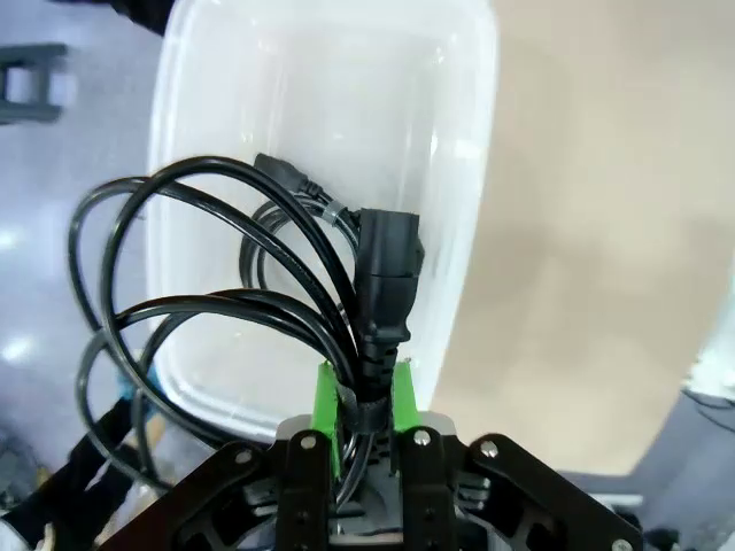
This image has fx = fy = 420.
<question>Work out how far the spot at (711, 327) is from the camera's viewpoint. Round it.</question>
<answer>14 in.</answer>
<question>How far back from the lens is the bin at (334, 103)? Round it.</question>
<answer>13 in.</answer>
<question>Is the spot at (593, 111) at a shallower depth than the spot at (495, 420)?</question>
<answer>Yes.</answer>
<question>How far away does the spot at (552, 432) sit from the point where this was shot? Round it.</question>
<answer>16 in.</answer>
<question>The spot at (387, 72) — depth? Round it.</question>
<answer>12 in.</answer>
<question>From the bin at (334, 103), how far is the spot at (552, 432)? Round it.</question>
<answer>16 in.</answer>
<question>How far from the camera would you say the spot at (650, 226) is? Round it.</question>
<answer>13 in.</answer>
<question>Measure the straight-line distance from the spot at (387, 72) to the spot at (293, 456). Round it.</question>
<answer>12 in.</answer>
